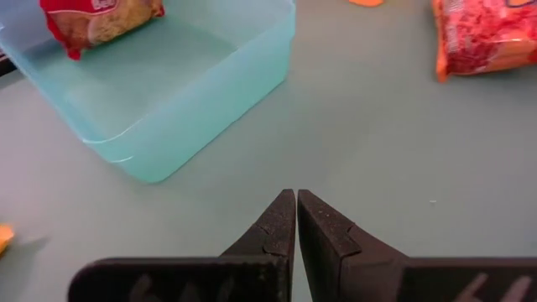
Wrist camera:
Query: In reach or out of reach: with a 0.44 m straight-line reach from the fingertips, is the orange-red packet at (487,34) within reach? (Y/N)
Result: Y.
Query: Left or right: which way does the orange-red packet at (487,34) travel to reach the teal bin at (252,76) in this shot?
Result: left
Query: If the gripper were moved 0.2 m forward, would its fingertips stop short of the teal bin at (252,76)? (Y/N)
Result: N.
